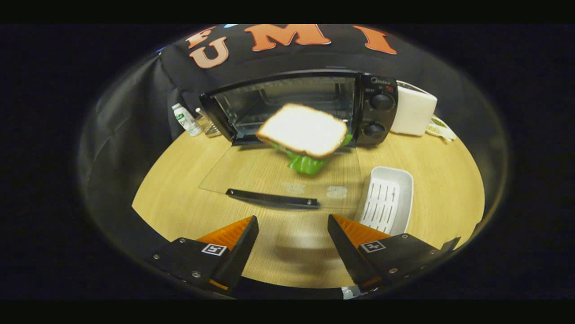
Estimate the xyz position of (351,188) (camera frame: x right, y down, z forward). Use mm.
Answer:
(161, 28, 181)

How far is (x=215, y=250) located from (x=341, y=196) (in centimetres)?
20.2

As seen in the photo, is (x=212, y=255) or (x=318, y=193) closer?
(x=212, y=255)

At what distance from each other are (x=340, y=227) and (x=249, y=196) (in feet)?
0.575

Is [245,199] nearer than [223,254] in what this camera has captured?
No

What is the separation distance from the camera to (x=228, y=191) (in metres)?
0.264

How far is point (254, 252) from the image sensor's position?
176 millimetres

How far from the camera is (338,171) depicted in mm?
211

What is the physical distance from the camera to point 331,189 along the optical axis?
19.8cm

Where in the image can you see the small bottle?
(186, 119)

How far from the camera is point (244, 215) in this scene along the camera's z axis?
0.740ft

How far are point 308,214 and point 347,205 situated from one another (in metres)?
0.073

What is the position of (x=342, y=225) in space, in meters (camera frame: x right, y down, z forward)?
(0.079, 0.051, 0.096)

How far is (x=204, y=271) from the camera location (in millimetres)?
46

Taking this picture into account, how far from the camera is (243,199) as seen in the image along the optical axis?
9.63 inches

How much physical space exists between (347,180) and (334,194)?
0.042 metres

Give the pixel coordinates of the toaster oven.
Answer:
(359, 108)

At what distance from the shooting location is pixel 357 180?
0.185m

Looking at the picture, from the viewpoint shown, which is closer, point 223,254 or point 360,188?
point 223,254
